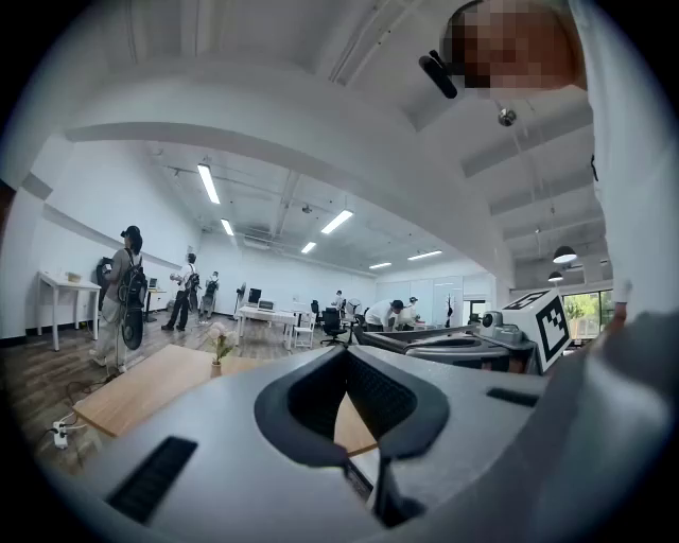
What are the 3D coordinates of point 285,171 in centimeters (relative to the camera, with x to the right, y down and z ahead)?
(-105.1, -186.1, 266.9)

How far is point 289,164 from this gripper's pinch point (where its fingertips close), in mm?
1305

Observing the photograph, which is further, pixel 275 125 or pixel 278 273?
pixel 278 273

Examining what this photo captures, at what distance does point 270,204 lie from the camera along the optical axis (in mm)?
3785

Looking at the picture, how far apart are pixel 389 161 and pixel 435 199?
74.0 cm

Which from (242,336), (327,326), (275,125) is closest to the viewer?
(275,125)

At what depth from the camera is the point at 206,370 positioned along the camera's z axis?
593mm

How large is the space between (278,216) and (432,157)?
13.280 ft

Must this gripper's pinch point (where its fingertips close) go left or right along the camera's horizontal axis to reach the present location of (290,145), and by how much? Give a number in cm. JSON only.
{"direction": "left", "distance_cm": 35.2}

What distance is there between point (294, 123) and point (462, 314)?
5657mm

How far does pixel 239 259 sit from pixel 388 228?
5390 mm

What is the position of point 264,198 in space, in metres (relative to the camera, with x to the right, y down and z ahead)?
(-1.903, -1.752, 3.567)

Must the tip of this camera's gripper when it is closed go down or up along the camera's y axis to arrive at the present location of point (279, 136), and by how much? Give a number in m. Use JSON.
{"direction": "up", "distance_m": 0.955}

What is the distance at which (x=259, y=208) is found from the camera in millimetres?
3993

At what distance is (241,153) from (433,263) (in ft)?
19.70

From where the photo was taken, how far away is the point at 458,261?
15.607 feet

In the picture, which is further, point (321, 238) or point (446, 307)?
point (321, 238)

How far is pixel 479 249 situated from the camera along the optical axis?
2177mm

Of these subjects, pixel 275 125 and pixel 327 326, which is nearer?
pixel 275 125

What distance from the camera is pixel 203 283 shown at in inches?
184.79

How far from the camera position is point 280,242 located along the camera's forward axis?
18.635ft

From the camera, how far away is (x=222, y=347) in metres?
0.55

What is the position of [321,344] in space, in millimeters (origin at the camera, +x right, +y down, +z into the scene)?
(-514, 1984, 3987)

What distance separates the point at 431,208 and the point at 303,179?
8.490 feet

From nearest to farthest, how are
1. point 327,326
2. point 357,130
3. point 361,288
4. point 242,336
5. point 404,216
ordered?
1. point 357,130
2. point 404,216
3. point 242,336
4. point 327,326
5. point 361,288

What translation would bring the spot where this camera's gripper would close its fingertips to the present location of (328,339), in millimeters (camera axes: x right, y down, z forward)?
(-369, 1901, 4086)

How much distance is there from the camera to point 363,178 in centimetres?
114.5
